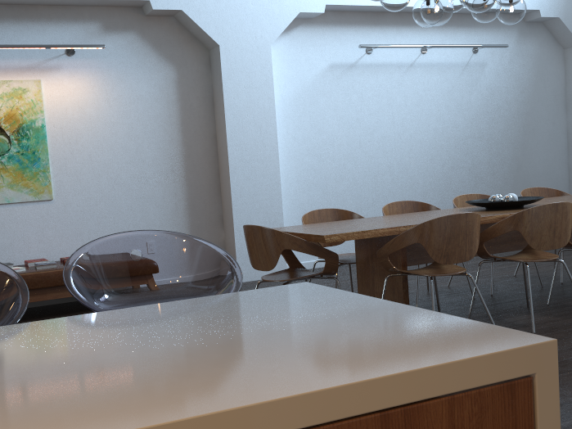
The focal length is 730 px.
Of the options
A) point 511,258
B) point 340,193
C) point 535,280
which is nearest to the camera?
point 511,258

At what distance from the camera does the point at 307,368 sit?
1.14 m

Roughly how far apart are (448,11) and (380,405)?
4790mm

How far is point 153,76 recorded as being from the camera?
25.3 feet

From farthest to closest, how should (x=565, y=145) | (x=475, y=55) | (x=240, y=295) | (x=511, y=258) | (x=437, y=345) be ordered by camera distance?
(x=565, y=145), (x=475, y=55), (x=511, y=258), (x=240, y=295), (x=437, y=345)

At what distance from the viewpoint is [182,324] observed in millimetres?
1554

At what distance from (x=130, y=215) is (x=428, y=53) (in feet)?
14.1

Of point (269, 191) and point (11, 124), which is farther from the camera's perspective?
point (269, 191)

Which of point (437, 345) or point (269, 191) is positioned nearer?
point (437, 345)

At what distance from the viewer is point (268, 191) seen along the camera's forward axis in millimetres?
8002

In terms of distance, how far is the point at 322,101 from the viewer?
861cm

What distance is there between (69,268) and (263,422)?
4.19ft

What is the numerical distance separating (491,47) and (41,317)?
6.61 meters

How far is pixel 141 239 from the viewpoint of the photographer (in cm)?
235

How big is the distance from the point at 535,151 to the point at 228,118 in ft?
15.2

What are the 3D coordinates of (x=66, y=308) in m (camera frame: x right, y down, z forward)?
(-2.15, 0.92, 6.99)

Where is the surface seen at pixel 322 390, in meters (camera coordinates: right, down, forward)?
(0.05, 0.25, 1.03)

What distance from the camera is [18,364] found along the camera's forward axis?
129 cm

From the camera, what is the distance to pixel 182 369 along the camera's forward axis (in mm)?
1186

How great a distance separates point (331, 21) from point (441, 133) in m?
2.05

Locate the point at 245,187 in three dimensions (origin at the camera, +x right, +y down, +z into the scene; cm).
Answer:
(-45, -30, 787)

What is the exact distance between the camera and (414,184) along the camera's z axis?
30.2ft

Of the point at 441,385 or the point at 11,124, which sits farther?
the point at 11,124
